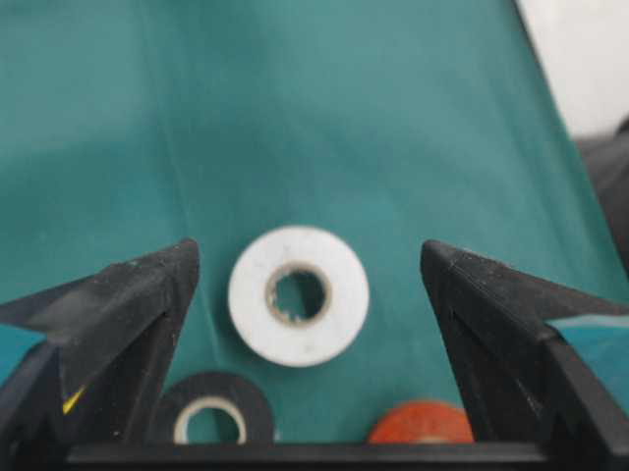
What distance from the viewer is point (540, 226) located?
370mm

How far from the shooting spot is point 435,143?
380 mm

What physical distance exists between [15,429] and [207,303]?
0.895 ft

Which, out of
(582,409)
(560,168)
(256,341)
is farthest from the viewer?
(560,168)

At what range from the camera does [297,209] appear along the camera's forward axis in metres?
0.371

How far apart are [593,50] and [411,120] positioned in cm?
13.1

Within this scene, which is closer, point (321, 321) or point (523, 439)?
point (523, 439)

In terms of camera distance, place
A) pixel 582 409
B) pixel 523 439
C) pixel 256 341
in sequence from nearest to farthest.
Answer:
pixel 582 409 → pixel 523 439 → pixel 256 341

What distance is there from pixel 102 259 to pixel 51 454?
289mm

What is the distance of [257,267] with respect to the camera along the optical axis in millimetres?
345

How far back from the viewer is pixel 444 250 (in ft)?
0.491

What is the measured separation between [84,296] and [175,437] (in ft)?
0.783

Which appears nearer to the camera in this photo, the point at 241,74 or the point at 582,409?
the point at 582,409

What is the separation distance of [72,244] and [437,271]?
273mm

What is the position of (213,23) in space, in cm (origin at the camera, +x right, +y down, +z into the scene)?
(-5.8, -13.1, 39.4)

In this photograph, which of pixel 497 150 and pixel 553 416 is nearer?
pixel 553 416

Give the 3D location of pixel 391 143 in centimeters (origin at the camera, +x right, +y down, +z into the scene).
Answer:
(5.2, -5.3, 38.0)

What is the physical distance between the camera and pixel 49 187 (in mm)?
372

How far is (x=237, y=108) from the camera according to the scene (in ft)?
1.257

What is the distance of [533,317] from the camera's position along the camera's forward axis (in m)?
0.104

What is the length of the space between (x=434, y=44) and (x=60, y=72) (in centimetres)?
23.4

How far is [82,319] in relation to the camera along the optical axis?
0.103m

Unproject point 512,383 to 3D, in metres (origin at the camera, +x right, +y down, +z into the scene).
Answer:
(0.044, 0.033, 0.133)
